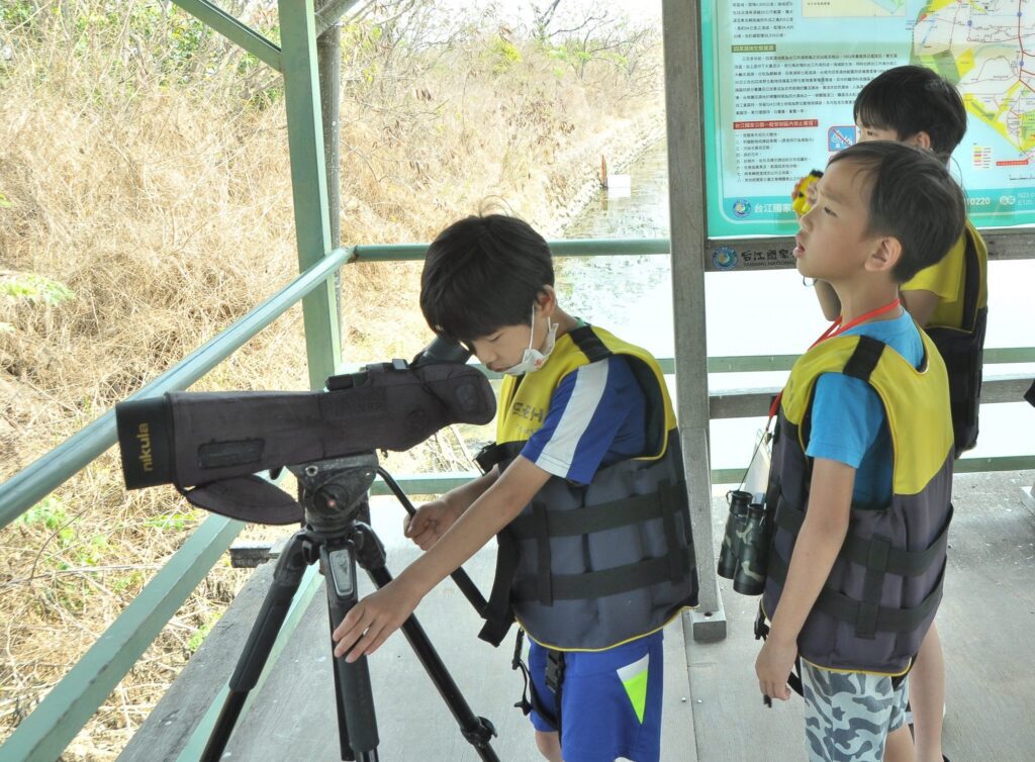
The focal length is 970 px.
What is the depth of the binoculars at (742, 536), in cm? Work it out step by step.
Opposite edges: (752, 495), (738, 593)
True size ~ 15.3 cm
Size in pixels = sqrt((752 - 738)**2 + (593 - 495)**2) = 99 px
Distance from the camera = focal length * true size / size in pixels = 970 * 15.3 / 99 = 149.9 cm
